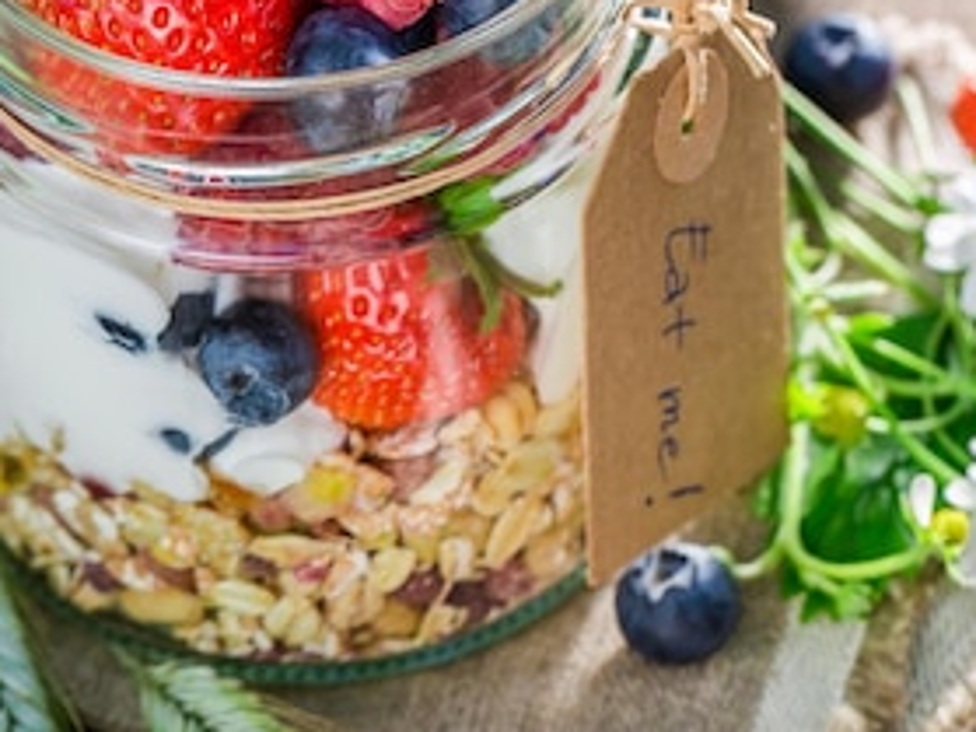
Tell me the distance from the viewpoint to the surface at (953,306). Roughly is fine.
About 593 mm
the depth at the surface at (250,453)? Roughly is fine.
About 538 mm
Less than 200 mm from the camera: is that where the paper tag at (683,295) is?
No
